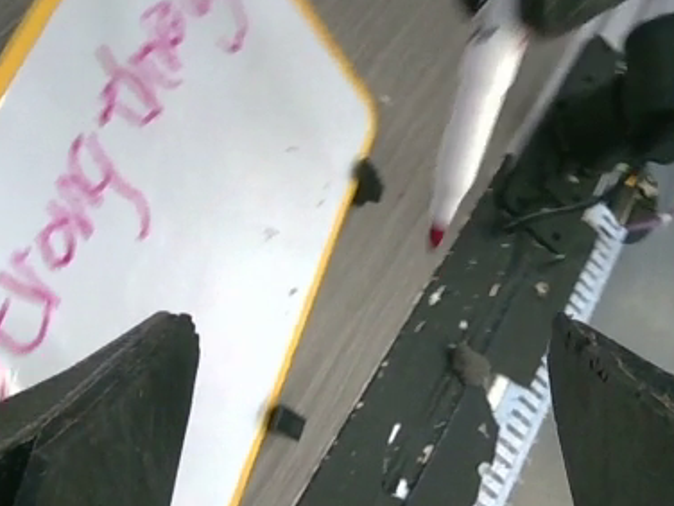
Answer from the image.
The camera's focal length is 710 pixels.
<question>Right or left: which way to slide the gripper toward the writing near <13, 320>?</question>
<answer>left</answer>
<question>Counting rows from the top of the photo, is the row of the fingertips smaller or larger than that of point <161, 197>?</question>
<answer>larger</answer>
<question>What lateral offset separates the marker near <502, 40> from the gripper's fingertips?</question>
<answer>right by 2.5cm</answer>
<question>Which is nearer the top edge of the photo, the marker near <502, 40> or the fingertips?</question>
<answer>the marker near <502, 40></answer>
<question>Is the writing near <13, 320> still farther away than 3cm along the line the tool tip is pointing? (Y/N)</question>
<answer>Y</answer>
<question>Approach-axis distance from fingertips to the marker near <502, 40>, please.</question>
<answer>about 2.8cm</answer>
